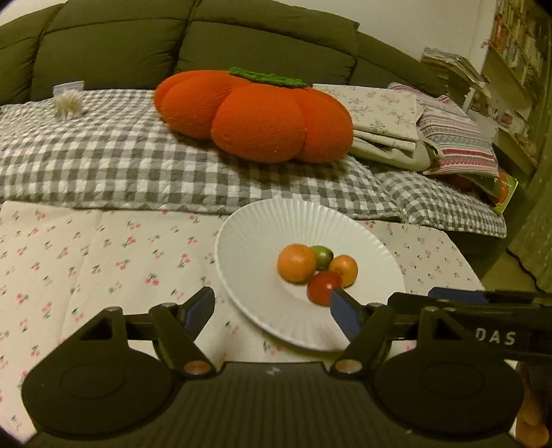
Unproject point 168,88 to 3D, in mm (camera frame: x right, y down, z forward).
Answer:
(-170, -235, 349)

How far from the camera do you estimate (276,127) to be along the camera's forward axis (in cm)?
31.8

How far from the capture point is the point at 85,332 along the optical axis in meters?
0.067

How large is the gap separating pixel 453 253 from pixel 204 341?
451 millimetres

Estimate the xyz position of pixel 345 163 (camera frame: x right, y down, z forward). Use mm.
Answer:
(145, -137, 486)

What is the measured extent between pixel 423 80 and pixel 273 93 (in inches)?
36.20

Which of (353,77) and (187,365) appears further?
(353,77)

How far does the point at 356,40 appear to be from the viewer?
71.1cm

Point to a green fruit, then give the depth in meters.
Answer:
[323, 256], 0.286 meters

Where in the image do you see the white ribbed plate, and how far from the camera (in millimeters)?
[262,220], 308 millimeters

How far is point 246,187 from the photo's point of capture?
34.9 centimetres

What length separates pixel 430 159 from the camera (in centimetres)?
54.9

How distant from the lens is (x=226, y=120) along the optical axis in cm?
30.2

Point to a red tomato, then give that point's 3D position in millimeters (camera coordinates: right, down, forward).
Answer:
(323, 292), at (50, 61, 250)

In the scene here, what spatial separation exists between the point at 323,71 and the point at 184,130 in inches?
24.55

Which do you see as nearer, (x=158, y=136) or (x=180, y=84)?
(x=180, y=84)

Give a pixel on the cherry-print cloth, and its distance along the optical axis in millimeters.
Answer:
(86,255), 233 millimeters

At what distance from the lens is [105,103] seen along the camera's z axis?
479mm

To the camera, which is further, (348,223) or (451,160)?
(451,160)

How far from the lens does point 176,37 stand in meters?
0.602

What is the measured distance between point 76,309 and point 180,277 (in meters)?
0.116
